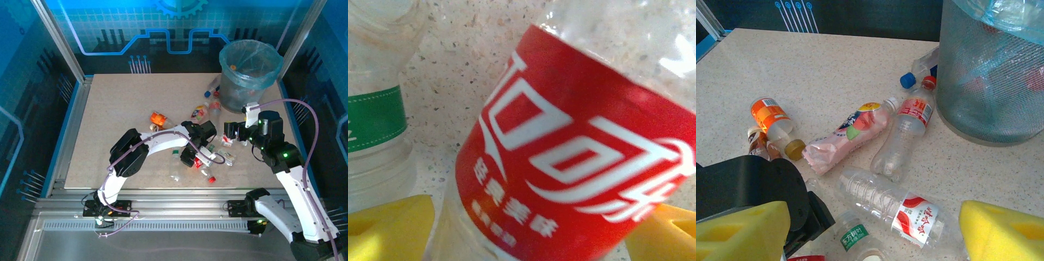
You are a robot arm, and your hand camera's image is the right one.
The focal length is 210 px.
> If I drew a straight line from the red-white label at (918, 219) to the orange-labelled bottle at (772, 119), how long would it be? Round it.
33 centimeters
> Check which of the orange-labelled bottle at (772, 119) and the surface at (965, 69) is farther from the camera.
the orange-labelled bottle at (772, 119)
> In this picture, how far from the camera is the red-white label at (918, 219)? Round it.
28 centimeters
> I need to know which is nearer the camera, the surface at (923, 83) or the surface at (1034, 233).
the surface at (1034, 233)
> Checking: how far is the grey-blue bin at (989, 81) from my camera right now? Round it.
28 centimeters
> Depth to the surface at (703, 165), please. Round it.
45 centimeters
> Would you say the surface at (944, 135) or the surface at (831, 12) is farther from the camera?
the surface at (831, 12)
